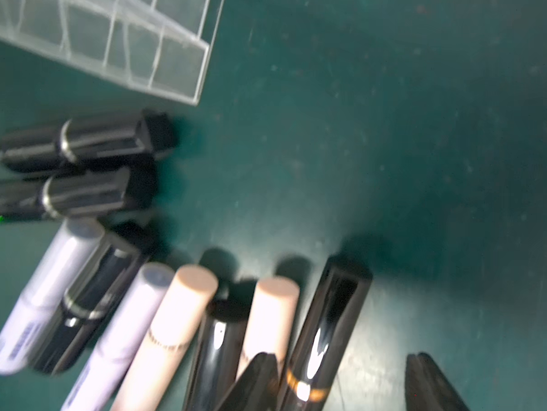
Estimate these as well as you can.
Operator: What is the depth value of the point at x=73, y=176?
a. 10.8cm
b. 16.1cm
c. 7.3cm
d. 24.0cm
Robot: b
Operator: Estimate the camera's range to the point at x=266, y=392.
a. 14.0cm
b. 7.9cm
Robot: b
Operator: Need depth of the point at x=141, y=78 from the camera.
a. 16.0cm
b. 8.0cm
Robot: a
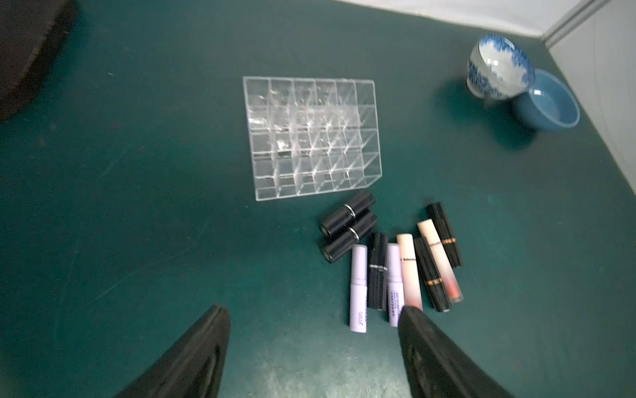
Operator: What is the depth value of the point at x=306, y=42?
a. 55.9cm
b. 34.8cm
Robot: b
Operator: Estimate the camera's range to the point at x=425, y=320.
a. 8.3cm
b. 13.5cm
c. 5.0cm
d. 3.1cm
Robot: a
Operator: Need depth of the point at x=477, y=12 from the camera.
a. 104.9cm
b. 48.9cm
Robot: b
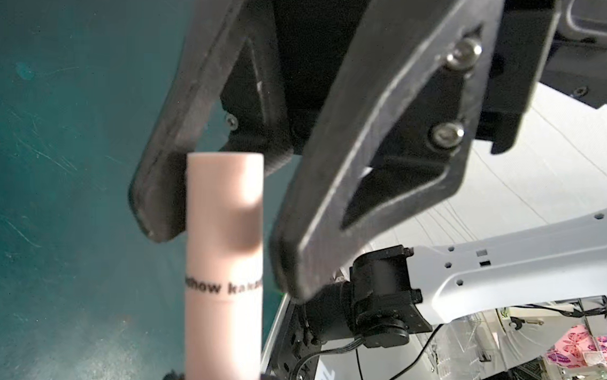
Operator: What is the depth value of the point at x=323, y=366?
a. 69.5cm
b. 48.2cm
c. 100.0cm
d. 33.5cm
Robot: b
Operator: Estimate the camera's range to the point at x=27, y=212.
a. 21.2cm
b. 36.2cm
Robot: a
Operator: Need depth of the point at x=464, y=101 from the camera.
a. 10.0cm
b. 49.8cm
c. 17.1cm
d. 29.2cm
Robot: a
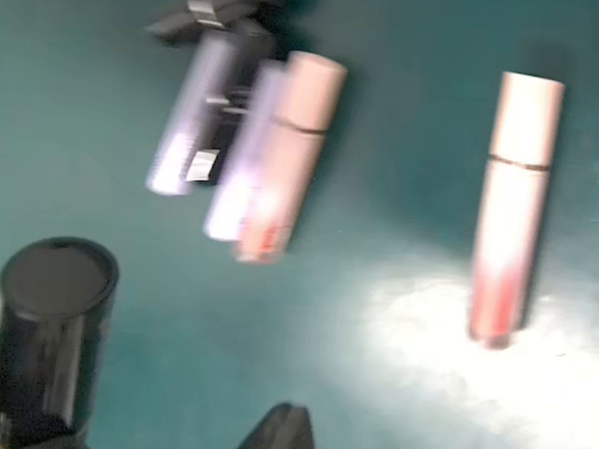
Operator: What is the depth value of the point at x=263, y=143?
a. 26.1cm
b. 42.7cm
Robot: a
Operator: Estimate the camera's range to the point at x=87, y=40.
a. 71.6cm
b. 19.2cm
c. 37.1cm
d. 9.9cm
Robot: c
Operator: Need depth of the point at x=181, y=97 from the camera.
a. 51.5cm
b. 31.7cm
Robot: b
